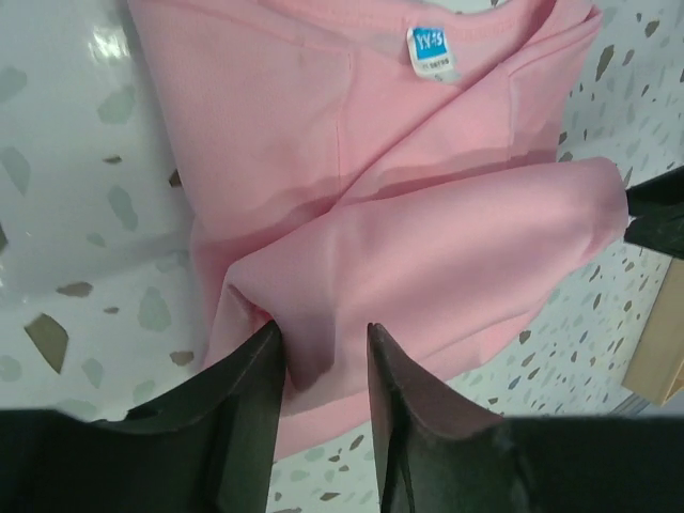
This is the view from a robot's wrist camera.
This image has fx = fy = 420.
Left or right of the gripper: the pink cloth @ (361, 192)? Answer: right
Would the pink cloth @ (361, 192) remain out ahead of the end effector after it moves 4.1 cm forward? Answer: yes
